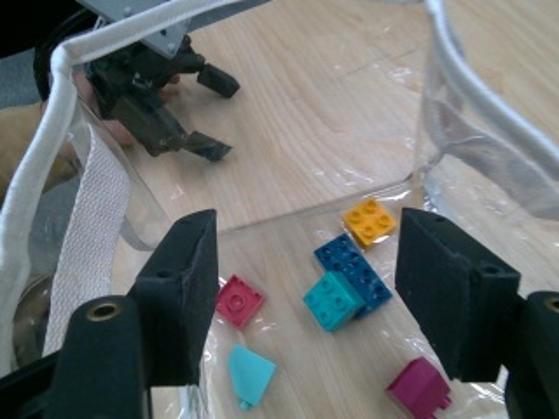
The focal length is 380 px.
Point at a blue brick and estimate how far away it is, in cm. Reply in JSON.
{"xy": [339, 255], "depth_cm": 30.5}
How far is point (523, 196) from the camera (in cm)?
16.9
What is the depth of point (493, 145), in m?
0.16
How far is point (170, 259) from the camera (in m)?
0.08
